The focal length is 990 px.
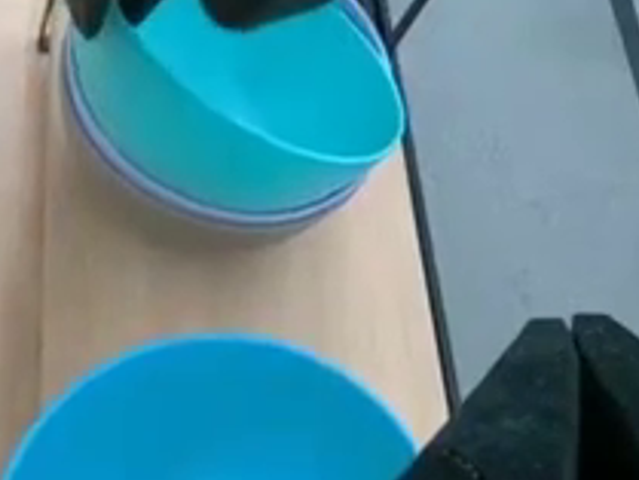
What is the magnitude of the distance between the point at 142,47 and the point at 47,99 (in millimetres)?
204

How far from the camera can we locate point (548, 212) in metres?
1.818

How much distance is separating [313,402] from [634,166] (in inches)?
67.52

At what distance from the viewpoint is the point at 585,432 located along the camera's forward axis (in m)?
0.086

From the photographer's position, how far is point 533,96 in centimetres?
195.4

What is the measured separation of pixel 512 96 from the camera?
1.932 meters

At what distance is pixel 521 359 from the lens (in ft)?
0.300

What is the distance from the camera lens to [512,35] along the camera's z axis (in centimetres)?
201.9

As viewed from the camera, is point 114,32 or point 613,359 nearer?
point 613,359

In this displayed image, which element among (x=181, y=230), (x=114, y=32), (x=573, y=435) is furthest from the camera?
(x=181, y=230)

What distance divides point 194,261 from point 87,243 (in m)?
0.051

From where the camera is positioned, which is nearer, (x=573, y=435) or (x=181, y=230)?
(x=573, y=435)

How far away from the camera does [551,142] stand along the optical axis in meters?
1.913

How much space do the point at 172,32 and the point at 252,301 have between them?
0.136 meters

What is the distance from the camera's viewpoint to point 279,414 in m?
0.394

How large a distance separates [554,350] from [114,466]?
1.042ft

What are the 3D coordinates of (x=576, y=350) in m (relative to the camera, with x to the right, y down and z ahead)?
(0.025, 0.011, 0.093)

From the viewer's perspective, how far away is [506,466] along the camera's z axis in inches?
2.74

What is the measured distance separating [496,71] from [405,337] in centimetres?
151.0

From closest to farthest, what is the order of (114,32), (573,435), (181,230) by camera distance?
(573,435)
(114,32)
(181,230)

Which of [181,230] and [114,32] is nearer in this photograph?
[114,32]

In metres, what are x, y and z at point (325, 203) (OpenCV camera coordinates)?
(0.004, -0.016, 0.439)

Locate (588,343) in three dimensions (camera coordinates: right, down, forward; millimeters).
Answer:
(27, 10, 95)
